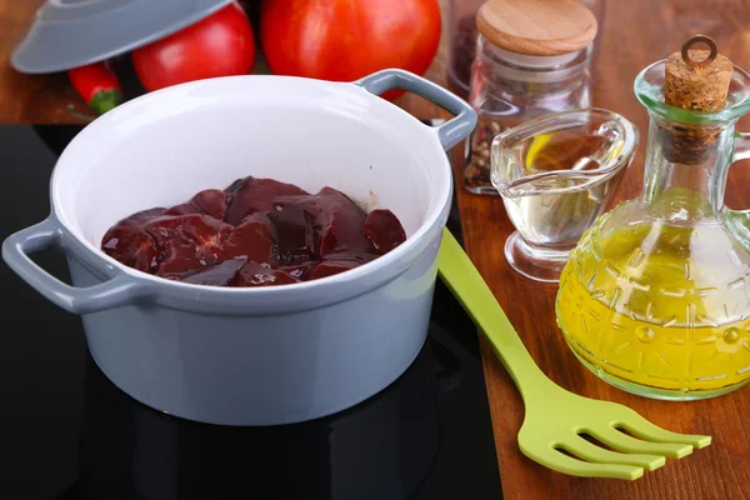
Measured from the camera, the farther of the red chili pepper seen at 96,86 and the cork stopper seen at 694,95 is the red chili pepper.
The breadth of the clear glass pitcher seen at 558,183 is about 6.6 cm.
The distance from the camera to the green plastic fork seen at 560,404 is 75.7 cm.
